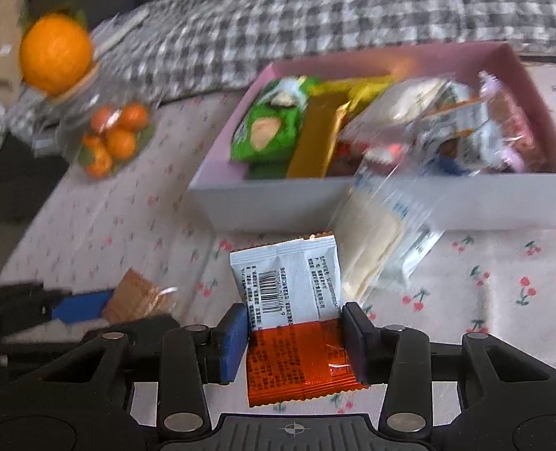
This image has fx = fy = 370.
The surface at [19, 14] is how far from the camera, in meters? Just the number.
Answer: 0.861
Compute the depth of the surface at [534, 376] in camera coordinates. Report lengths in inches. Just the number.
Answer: 2.5
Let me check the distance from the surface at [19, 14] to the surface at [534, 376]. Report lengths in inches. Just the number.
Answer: 54.5
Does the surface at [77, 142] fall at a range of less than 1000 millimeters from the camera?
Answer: yes
